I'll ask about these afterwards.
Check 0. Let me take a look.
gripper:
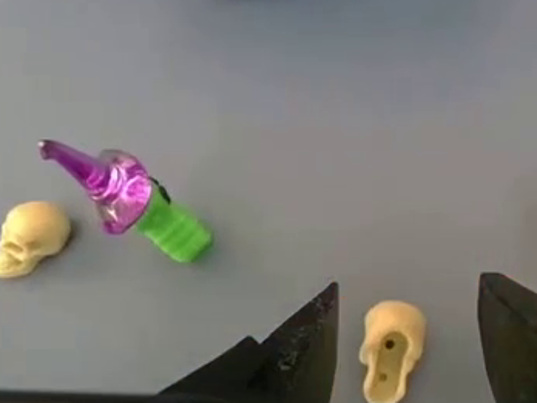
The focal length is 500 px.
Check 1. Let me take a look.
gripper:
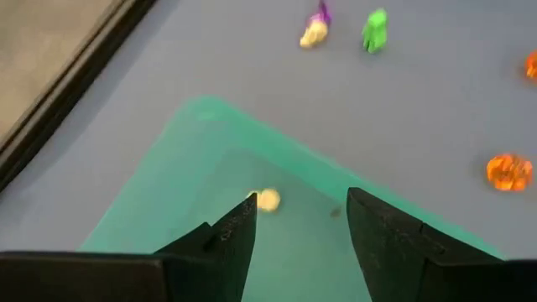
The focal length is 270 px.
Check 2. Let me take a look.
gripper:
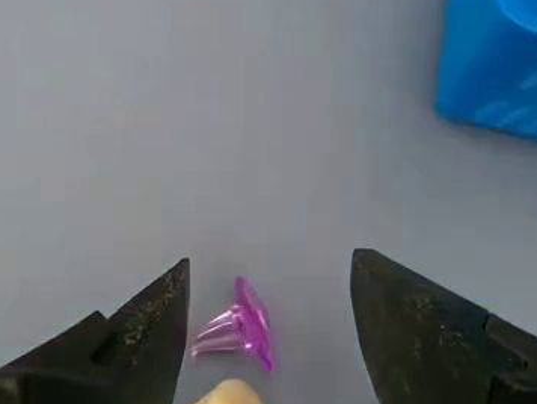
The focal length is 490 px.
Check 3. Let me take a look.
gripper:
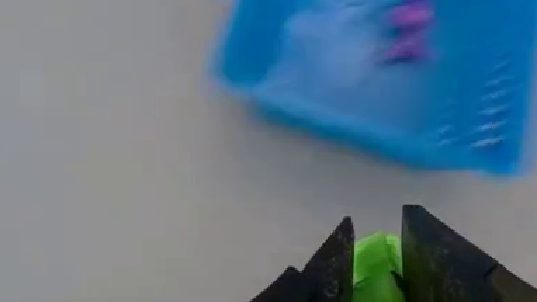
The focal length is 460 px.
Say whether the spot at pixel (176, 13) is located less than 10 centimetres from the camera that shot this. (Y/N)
N

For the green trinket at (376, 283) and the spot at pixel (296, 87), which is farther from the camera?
the spot at pixel (296, 87)

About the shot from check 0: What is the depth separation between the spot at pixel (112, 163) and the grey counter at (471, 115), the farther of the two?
2.4 centimetres

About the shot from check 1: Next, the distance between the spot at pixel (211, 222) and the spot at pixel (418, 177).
15.3 centimetres

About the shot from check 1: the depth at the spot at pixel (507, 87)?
19.5 centimetres

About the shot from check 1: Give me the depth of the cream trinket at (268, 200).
19.4 centimetres

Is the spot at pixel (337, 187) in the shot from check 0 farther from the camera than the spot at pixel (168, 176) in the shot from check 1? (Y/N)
N

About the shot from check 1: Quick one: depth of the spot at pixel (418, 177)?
18.8 centimetres

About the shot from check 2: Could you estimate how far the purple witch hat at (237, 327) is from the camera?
12.4 centimetres

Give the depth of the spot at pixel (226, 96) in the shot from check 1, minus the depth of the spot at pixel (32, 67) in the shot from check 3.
3.4 centimetres

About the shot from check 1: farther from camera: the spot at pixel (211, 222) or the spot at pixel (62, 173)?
the spot at pixel (62, 173)

